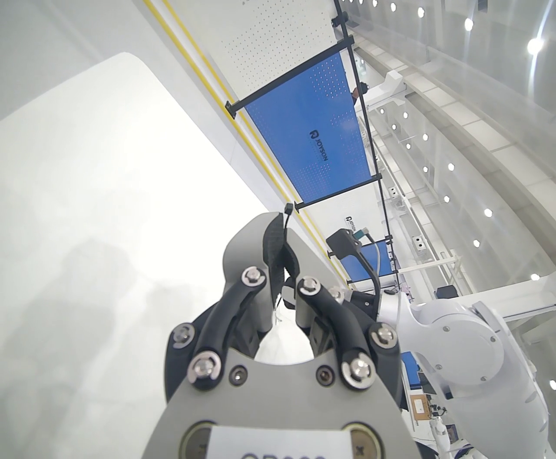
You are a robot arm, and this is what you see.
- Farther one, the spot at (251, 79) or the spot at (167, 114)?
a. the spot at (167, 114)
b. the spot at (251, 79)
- b.
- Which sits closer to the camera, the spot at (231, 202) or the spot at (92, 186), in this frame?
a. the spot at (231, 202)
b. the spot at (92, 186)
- b.
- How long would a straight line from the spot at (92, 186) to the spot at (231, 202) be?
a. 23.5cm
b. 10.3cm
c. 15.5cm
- a.
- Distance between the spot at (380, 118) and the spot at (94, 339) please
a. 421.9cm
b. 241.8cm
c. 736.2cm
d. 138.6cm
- c.
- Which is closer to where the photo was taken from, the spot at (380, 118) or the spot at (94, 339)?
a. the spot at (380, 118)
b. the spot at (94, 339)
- b.
